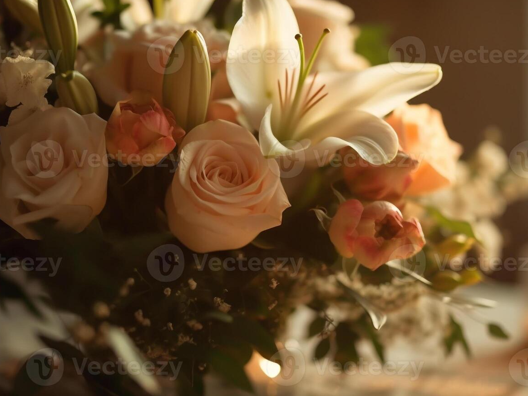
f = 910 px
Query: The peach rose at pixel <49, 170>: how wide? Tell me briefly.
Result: The peach rose at pixel <49, 170>: about 6.7cm.
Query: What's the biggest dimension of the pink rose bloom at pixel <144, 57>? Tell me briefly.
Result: Around 8.0cm, longest side.
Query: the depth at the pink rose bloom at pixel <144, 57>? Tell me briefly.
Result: Approximately 48.2cm.
